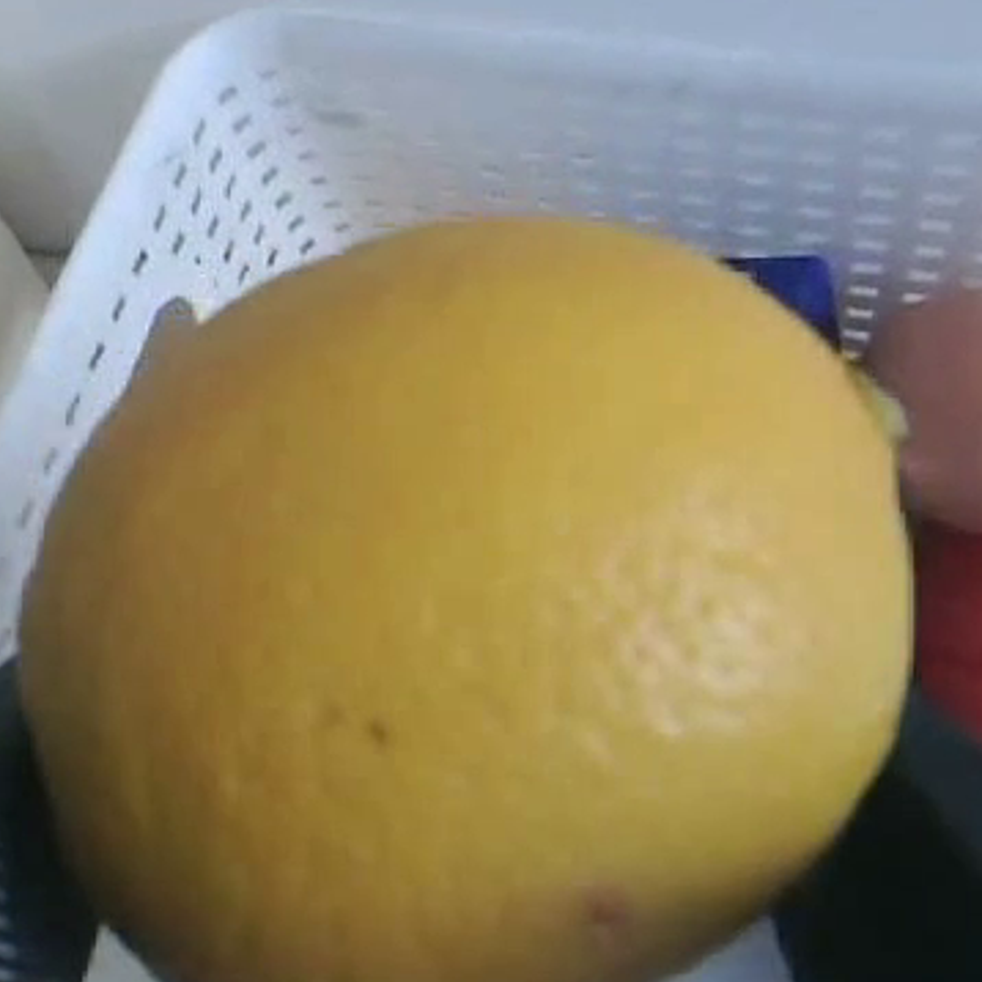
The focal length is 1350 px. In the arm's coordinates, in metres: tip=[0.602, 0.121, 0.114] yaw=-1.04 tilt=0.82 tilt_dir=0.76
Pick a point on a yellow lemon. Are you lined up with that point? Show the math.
Yellow lemon: pixel (467, 626)
Going straight down, the gripper lands at: (450, 730)
Offset right in the picture ~ 0.010 m
Offset up in the picture ~ -0.002 m
Picture right, in the arm's axes = (cos(yaw), sin(yaw)) = (cos(-1.04), sin(-1.04)) = (0.506, -0.862)
Picture up, in the arm's axes = (-sin(yaw), cos(yaw)) = (0.862, 0.506)
Move = offset right * picture right + offset up * picture up = 0.010 * (0.506, -0.862) + (-0.002) * (0.862, 0.506) = (0.003, -0.010) m
New position = tip + move = (0.602, 0.121) + (0.003, -0.010) = (0.605, 0.111) m
Distance to move = sqrt(0.003**2 + (-0.010)**2) = 0.010 m
Lined up (within 0.02 m)? 0.010 < 0.02, so yes
